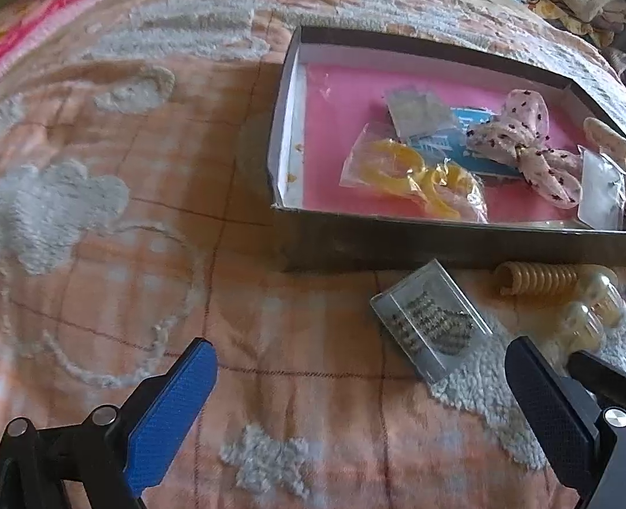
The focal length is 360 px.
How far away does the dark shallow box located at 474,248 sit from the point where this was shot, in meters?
Its depth is about 0.150 m.
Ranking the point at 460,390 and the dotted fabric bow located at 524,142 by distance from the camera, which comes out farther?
The dotted fabric bow located at 524,142 is more distant.
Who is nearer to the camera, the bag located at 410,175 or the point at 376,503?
The point at 376,503 sits closer.
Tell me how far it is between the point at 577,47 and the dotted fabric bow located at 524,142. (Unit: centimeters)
Estimated: 63.1 cm.
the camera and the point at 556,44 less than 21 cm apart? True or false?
false
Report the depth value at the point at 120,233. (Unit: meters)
Around 0.168 m.
